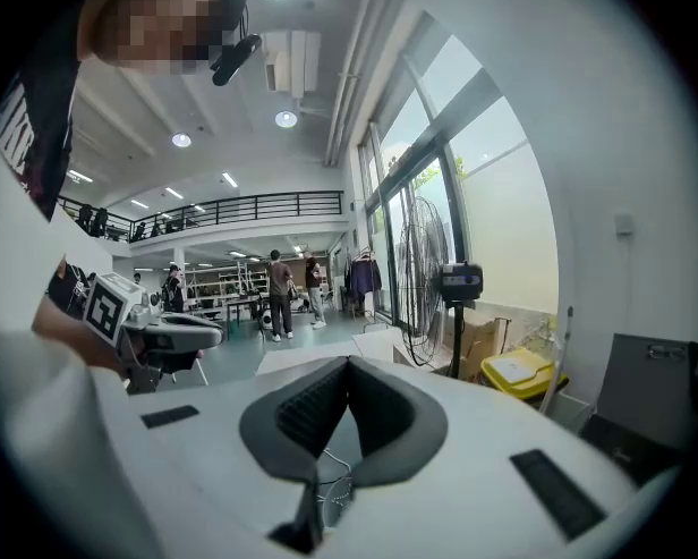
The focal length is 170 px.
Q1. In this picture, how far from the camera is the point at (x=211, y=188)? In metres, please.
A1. 4.37 m

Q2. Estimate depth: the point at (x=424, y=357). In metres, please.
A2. 1.10 m

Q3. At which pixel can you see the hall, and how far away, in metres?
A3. (x=282, y=293), 2.99 m

